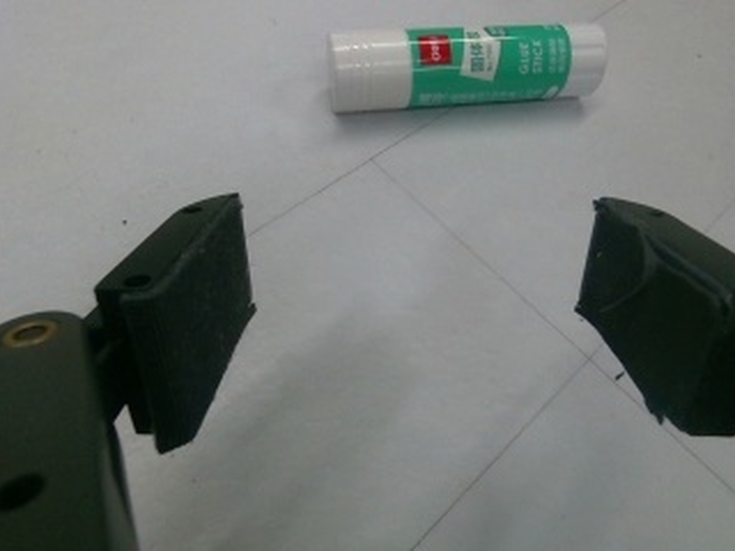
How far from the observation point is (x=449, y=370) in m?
0.134

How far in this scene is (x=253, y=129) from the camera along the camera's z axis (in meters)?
0.172

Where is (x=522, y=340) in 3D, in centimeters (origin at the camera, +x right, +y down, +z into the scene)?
(4.4, 1.8, 13.9)

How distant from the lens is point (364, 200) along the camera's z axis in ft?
0.524

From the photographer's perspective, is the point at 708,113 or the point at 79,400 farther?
the point at 708,113

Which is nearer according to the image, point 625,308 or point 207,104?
point 625,308

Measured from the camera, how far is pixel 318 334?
137 mm

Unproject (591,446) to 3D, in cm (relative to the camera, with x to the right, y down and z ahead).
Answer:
(5.7, 4.4, 12.5)

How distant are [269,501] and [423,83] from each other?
133 mm

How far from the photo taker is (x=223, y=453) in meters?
0.121

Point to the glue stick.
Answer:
(469, 65)

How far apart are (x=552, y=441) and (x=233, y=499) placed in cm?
8.0

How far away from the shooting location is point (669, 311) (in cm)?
7.8

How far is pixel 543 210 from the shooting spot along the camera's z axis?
0.160 metres

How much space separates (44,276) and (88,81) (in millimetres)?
80

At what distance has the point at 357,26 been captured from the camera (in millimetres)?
200

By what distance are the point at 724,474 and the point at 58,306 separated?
0.589ft

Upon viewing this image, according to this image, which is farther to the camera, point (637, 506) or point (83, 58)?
point (83, 58)
